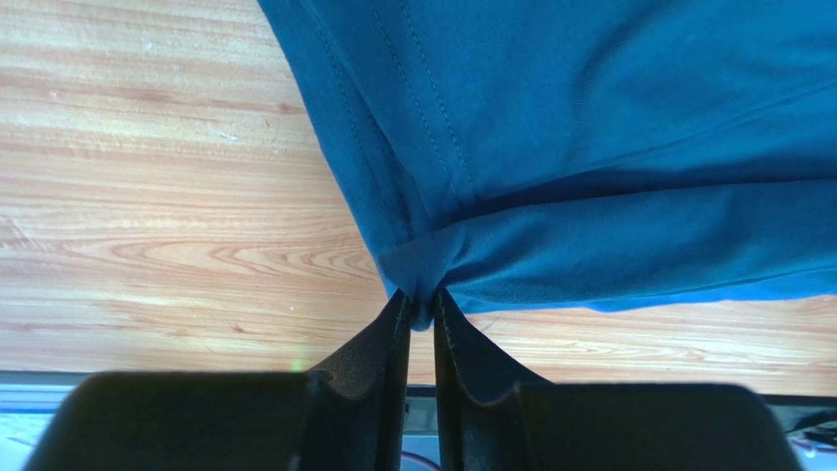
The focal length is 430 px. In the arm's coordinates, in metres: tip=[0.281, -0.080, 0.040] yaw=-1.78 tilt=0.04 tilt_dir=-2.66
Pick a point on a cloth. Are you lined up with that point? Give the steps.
Cloth: pixel (579, 144)
Where the gripper would land: (422, 293)
Gap right in the image: about 0.050 m
Gap up in the image: about 0.042 m
Image right, in the arm's axes = (cos(yaw), sin(yaw)) = (cos(-1.78), sin(-1.78)) = (-0.208, -0.978)
Image up, in the arm's axes = (-sin(yaw), cos(yaw)) = (0.978, -0.208)
Move = gap right * image right + gap up * image up = 0.050 * (-0.208, -0.978) + 0.042 * (0.978, -0.208) = (0.031, -0.058) m
Target = tip + move = (0.281, -0.080) + (0.031, -0.058) = (0.312, -0.138) m
Distance to move = sqrt(0.031^2 + (-0.058)^2) = 0.066 m
Lined up (within 0.02 m)? 0.066 >= 0.02, so no
